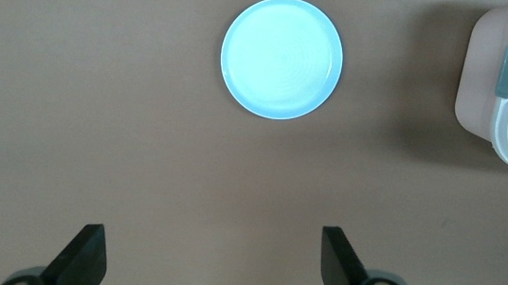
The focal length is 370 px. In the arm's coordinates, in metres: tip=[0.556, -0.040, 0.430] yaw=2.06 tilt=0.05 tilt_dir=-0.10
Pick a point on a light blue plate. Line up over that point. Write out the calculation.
Light blue plate: at (282, 47)
Going straight down, the gripper lands at: (237, 112)
Error right in the image ≈ 0.073 m
Error up in the image ≈ 0.101 m
Image right, in the arm's axes = (cos(yaw), sin(yaw)) = (cos(2.06), sin(2.06)) = (-0.470, 0.883)
Image up, in the arm's axes = (-sin(yaw), cos(yaw)) = (-0.883, -0.470)
Move = error right × image right + error up × image up = 0.073 × (-0.470, 0.883) + 0.101 × (-0.883, -0.470) = (-0.123, 0.017) m
Goal = tip + move = (0.556, -0.040) + (-0.123, 0.017) = (0.433, -0.023) m
Distance to move = √((-0.123)² + 0.017²) = 0.124 m
Lined up already (within 0.02 m)? 0.124 ≥ 0.02, so no
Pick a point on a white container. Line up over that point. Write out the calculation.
White container: at (495, 108)
Going straight down, the gripper lands at: (237, 112)
Error right in the image ≈ 0.318 m
Error up in the image ≈ 0.020 m
Image right, in the arm's axes = (cos(yaw), sin(yaw)) = (cos(2.06), sin(2.06)) = (-0.470, 0.883)
Image up, in the arm's axes = (-sin(yaw), cos(yaw)) = (-0.883, -0.470)
Move = error right × image right + error up × image up = 0.318 × (-0.470, 0.883) + 0.020 × (-0.883, -0.470) = (-0.167, 0.271) m
Goal = tip + move = (0.556, -0.040) + (-0.167, 0.271) = (0.389, 0.231) m
Distance to move = √((-0.167)² + 0.271²) = 0.318 m
Lined up already (within 0.02 m)? 0.318 ≥ 0.02, so no
